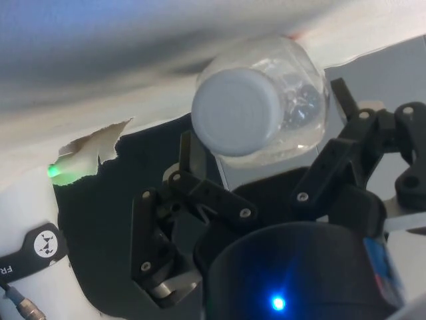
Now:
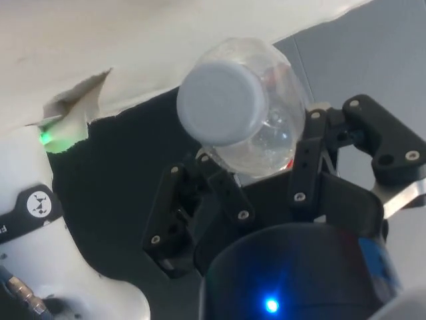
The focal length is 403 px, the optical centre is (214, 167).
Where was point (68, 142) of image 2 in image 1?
[76, 175]
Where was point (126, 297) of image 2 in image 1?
out of view
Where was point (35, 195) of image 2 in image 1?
[42, 234]
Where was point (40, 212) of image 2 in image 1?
[47, 252]
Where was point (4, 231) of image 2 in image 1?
[10, 271]
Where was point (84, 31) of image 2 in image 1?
[122, 106]
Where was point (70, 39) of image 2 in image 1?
[106, 111]
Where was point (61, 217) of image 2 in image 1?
[66, 256]
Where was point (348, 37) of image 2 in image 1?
[349, 70]
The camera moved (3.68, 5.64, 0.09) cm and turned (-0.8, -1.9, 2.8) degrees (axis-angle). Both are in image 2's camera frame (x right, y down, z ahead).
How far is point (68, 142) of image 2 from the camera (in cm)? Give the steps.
In image 1: (76, 175)
Lens distortion: small
With the camera's turn undone = (76, 175) rotated by (0.8, 1.9, -2.8) degrees = (91, 176)
Shift in y = 176 - 142 = 34 px
Pixels from centre = 176 - 167 = 9 px
Depth = (focal length × move down - pixels from centre × move ahead) / shift = (403 × 5.64 - 9 × 0.09) / 34 = (2272.92 - 0.81) / 34 = 2272.11 / 34 = 66.8 cm
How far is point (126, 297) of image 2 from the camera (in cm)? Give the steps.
In image 1: out of view, so can't triangulate
Estimated depth ≈ 65.6 cm
